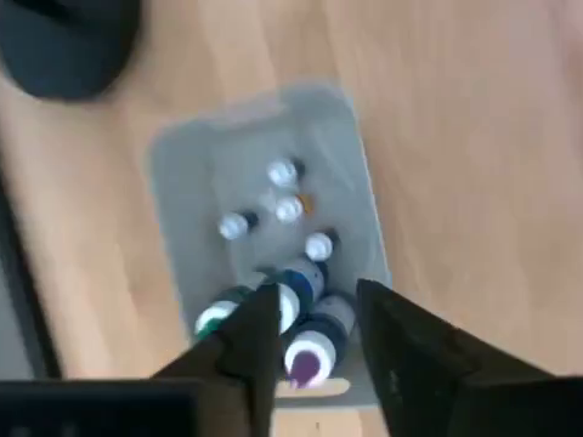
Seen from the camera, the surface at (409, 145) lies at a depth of 28.0 cm.
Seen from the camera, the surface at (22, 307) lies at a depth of 38.0 cm.
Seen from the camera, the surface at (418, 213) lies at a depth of 28.4 cm.
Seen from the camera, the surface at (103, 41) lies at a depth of 30.4 cm.
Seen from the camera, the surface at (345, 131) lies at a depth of 28.7 cm.
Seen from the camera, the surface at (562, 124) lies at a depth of 25.3 cm.
